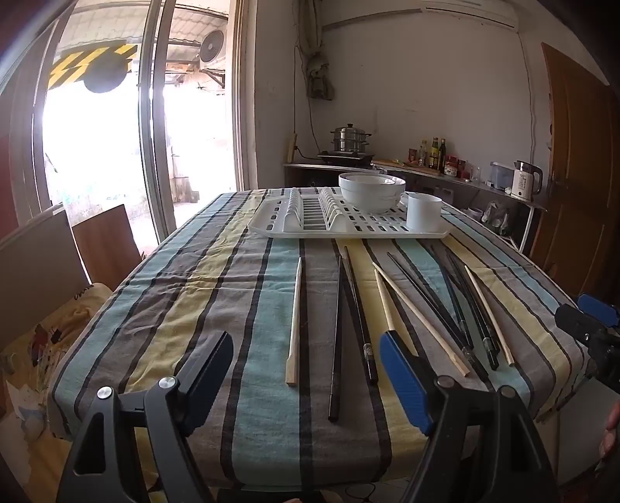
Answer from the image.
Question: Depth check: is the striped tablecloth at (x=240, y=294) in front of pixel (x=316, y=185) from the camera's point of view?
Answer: Yes

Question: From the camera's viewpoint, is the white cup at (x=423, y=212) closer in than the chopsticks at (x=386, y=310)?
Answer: No

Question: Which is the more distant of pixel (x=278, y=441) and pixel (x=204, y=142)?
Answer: Pixel (x=204, y=142)

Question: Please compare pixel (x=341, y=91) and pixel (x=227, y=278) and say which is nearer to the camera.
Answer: Pixel (x=227, y=278)

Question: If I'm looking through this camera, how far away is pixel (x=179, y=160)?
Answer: 2657 mm

